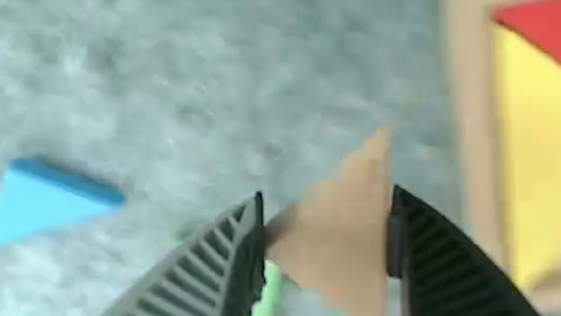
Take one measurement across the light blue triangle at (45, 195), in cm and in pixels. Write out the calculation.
Actual span: about 2.4 cm
Edges: (34, 159), (56, 228)
Apparent span = sqrt((56 - 34)^2 + (228 - 159)^2) = 72 px
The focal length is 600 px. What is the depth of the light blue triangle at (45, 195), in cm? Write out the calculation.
Depth = focal length * actual span / apparent span = 600 * 2.4 / 72 = 20.0 cm
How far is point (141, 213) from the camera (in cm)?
19.6
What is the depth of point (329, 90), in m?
0.18
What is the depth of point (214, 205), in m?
0.19
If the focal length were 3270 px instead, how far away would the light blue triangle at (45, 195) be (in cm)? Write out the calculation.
Depth = focal length * actual span / apparent span = 3270 * 2.4 / 72 = 109.0 cm
